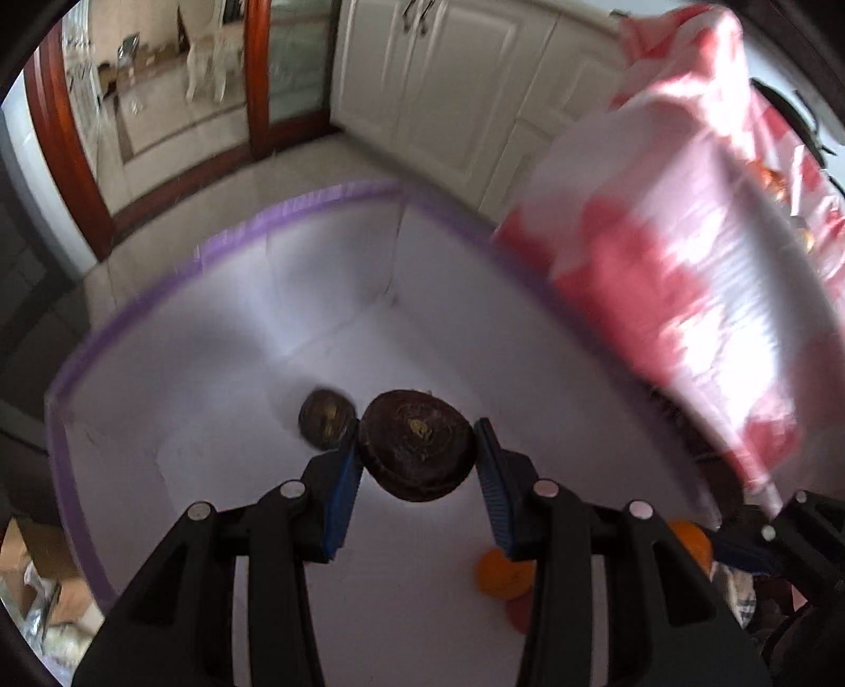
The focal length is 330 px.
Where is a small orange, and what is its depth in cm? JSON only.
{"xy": [500, 578], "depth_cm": 16.7}
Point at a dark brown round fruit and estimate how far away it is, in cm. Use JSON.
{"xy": [415, 442], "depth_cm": 10.1}
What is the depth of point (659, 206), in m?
0.069
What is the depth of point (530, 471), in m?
0.085
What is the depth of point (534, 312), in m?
0.162
